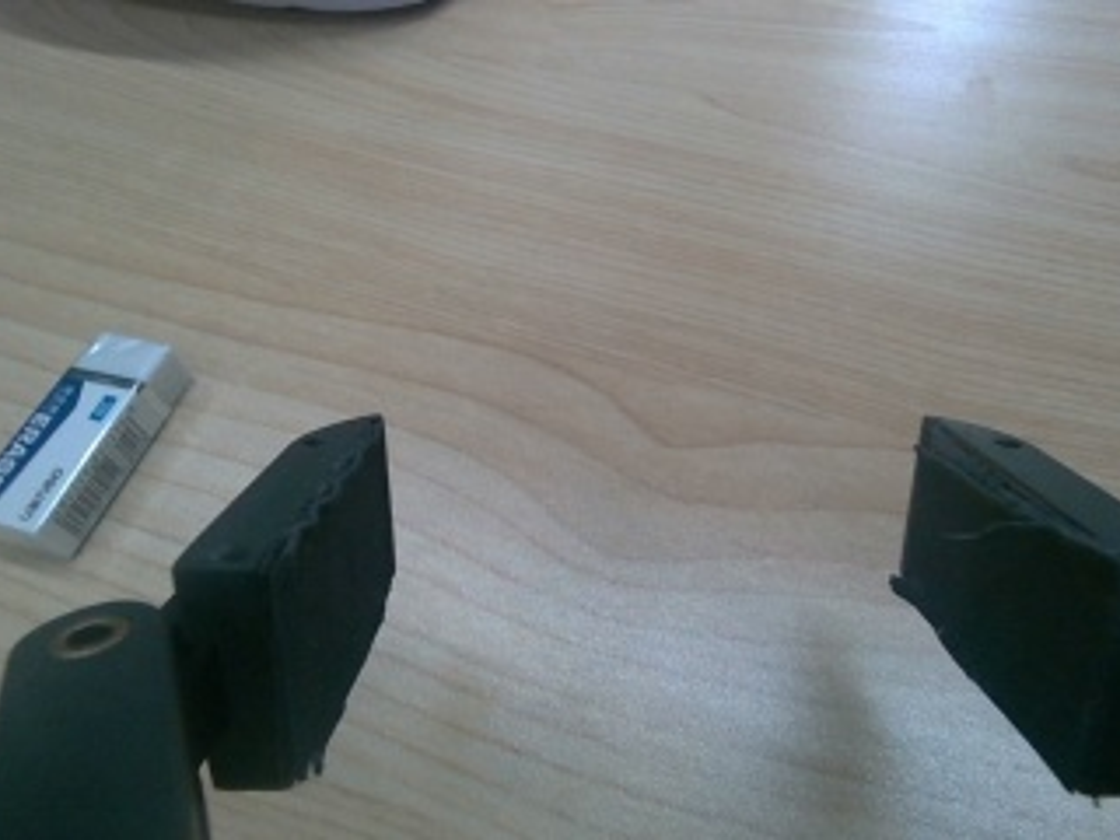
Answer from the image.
Point to the small eraser, then give the depth in inches.
=> 75,439, 5 inches
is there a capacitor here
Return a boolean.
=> False
